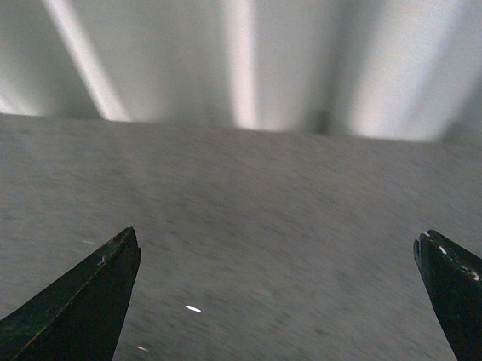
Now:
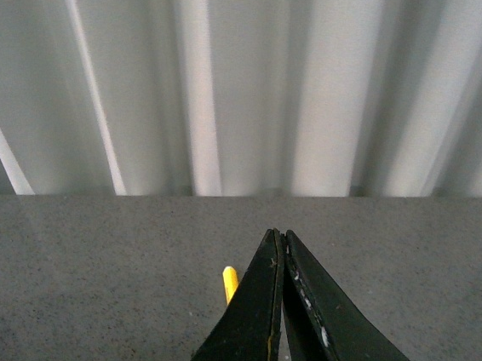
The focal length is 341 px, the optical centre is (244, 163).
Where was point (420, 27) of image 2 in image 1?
out of view
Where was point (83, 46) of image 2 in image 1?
out of view
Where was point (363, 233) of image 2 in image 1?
out of view
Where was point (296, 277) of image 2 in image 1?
on the gripper
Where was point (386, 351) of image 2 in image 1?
on the gripper
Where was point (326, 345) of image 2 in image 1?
on the gripper
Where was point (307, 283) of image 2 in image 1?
on the gripper
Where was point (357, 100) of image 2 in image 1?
out of view
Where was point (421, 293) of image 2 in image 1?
out of view
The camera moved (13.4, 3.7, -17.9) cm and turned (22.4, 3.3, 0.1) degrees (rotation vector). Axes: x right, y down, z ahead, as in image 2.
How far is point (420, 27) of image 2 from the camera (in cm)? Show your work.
In image 1: out of view, so can't triangulate
Depth by eye ≈ 43.8 cm
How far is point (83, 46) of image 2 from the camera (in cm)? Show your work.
In image 1: out of view, so can't triangulate
Depth by eye ≈ 41.4 cm
